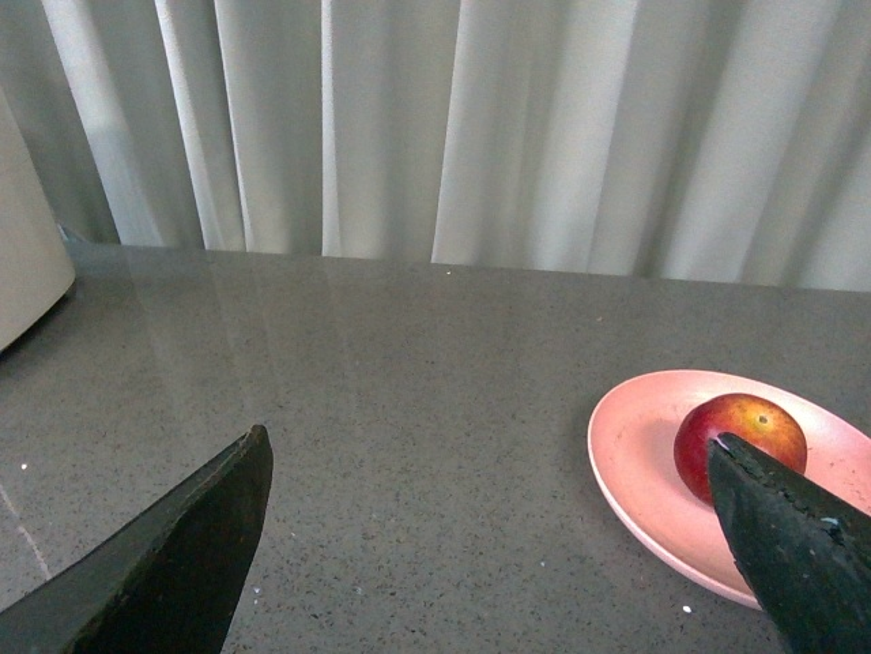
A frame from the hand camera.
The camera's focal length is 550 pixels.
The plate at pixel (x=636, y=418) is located 15.7 in from the end effector's fingertips.
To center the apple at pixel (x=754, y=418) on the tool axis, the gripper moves 8.1 in to the right and 6.3 in down.
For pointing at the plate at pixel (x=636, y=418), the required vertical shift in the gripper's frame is down.
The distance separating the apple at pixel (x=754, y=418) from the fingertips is 13.2 in.
